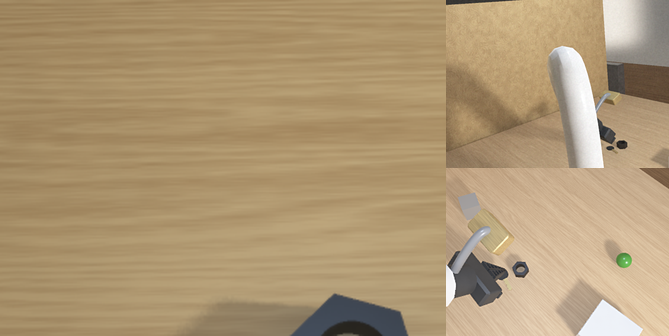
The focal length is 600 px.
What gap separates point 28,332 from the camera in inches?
7.22

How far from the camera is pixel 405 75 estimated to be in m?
0.21

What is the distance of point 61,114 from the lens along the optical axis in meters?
0.22

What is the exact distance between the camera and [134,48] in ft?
0.74

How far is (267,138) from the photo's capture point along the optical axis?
20.3cm

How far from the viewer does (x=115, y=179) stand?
20.3 centimetres
